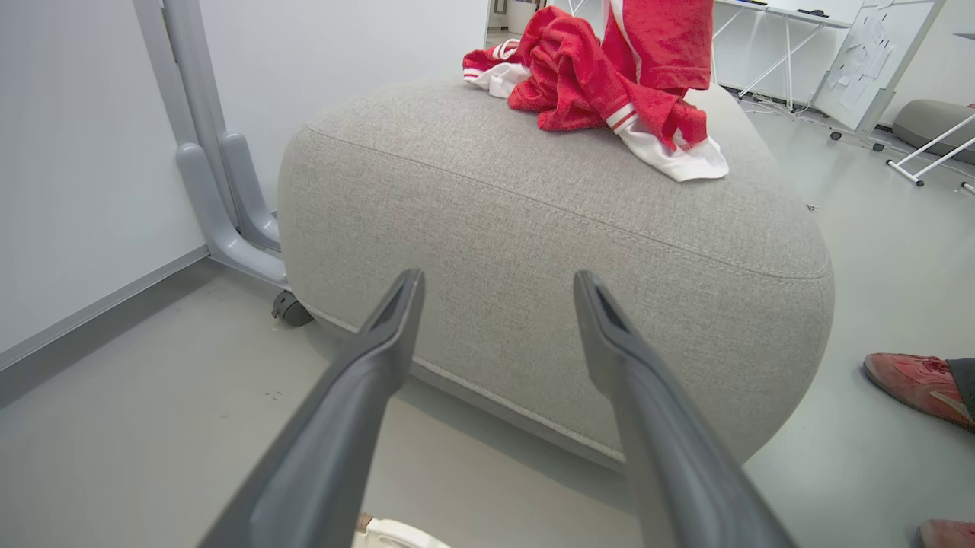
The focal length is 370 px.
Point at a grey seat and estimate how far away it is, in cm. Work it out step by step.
Location: (431, 185)
Edges: (287, 269), (832, 279)
Size in pixels = sqrt((832 - 287)^2 + (279 - 269)^2) = 545 px
Real size ≈ 50.8 cm
Distance = focal length * real size / size in pixels = 370 * 50.8 / 545 = 34.5 cm
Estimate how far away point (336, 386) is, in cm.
6.5
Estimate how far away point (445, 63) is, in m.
1.05
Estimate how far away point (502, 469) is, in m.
0.43
